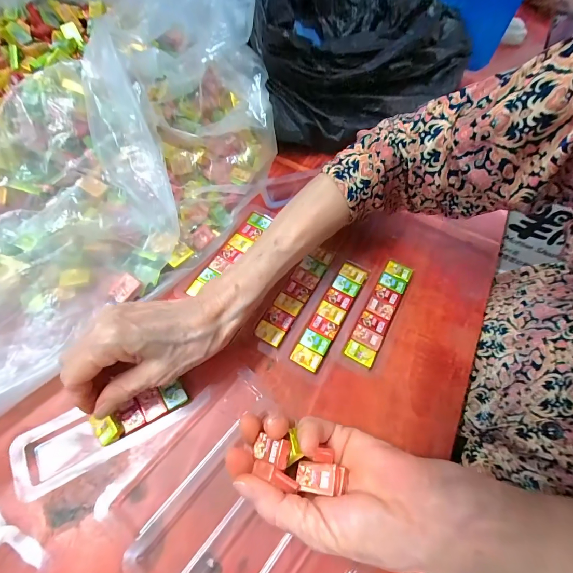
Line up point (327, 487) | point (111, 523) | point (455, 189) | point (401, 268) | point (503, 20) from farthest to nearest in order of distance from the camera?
point (503, 20) > point (401, 268) > point (455, 189) > point (111, 523) > point (327, 487)

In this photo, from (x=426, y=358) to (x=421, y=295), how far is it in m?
0.066

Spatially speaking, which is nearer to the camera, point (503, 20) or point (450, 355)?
point (450, 355)

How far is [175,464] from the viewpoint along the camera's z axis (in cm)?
24.4

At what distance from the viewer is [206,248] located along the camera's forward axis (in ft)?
1.076

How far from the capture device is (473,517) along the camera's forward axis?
0.170 metres

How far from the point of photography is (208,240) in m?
0.326

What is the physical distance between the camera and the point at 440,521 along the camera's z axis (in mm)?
165

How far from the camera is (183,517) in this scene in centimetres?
22.8

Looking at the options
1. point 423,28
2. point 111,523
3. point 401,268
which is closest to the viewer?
point 111,523

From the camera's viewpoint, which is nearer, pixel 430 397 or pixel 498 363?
pixel 430 397

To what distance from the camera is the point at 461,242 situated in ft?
1.218

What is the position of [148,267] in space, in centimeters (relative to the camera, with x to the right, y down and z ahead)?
(-13.0, -1.8, 30.7)

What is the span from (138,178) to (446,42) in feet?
1.374

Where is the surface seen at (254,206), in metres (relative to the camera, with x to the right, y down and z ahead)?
(-0.036, -0.089, 0.363)

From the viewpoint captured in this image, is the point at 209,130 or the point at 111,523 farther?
the point at 209,130

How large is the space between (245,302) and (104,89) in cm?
22.9

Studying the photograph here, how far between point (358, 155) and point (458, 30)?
0.308 metres

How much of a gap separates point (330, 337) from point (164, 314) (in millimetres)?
144

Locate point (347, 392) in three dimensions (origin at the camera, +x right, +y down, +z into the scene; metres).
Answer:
(0.052, 0.090, 0.276)

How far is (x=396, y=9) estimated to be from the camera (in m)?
0.400

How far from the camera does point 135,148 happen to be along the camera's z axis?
0.284 metres

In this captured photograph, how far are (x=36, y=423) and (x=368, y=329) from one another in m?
0.282
